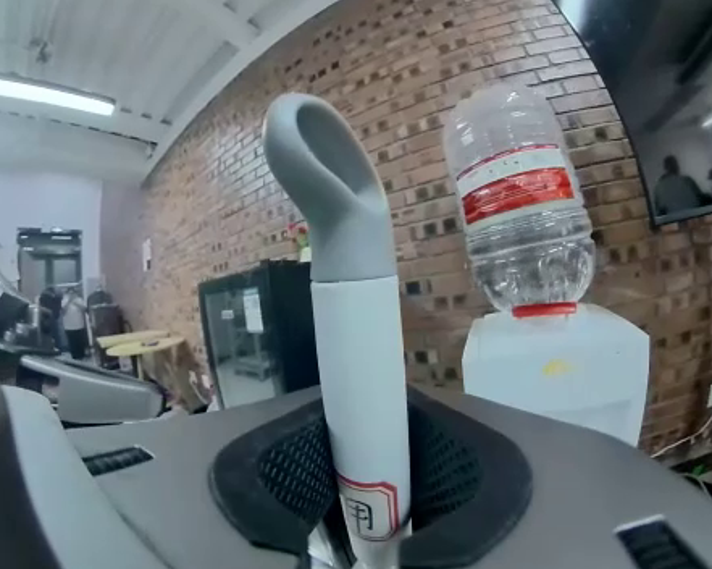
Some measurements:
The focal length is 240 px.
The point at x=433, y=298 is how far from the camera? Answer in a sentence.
From the viewpoint of this photo, the point at x=433, y=298 is 0.799 meters away.

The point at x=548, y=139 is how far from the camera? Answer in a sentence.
From the viewpoint of this photo, the point at x=548, y=139 is 0.302 meters away.

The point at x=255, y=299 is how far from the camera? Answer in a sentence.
From the viewpoint of this photo, the point at x=255, y=299 is 0.595 meters away.

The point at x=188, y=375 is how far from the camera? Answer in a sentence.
From the viewpoint of this photo, the point at x=188, y=375 is 1.891 meters away.

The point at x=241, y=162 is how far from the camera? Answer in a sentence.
From the viewpoint of this photo, the point at x=241, y=162 is 1.260 meters away.

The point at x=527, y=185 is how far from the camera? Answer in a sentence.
From the viewpoint of this photo, the point at x=527, y=185 is 0.318 meters away.

